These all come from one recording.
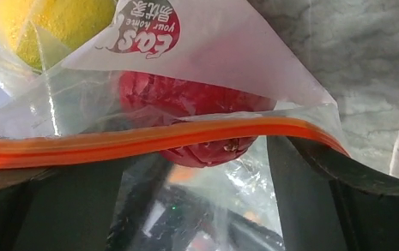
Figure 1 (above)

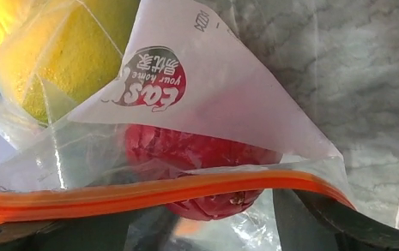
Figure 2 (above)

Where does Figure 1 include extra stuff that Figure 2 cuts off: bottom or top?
Bottom

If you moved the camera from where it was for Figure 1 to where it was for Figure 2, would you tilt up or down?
Up

